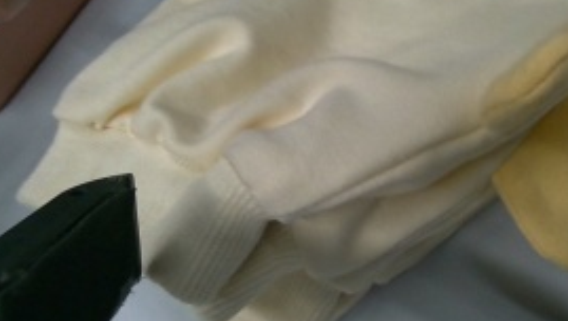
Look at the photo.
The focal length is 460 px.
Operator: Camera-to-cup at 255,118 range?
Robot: Not in frame.
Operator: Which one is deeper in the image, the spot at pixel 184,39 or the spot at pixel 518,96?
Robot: The spot at pixel 184,39.
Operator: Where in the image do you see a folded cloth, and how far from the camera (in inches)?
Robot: 376,112, 3.7 inches
